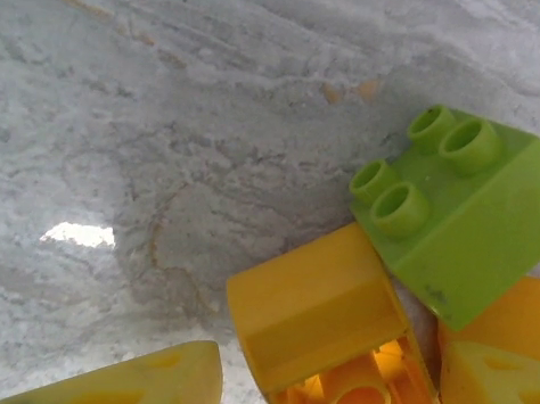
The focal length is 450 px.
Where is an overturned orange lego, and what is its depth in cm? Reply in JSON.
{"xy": [336, 351], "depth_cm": 8.6}
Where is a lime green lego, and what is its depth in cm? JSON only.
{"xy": [473, 214], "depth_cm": 7.1}
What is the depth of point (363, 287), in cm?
8.6
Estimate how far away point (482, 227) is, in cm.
7.2
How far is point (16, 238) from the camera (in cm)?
9.0
